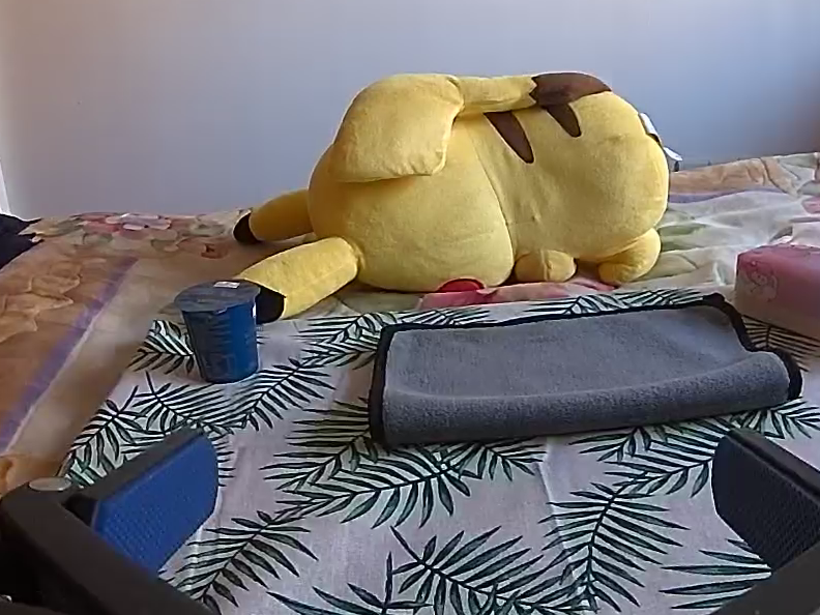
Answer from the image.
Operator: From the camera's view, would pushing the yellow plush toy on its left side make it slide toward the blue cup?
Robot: No
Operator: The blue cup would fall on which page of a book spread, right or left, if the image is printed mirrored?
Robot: Right
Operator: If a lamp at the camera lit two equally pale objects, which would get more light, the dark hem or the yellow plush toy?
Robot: The dark hem
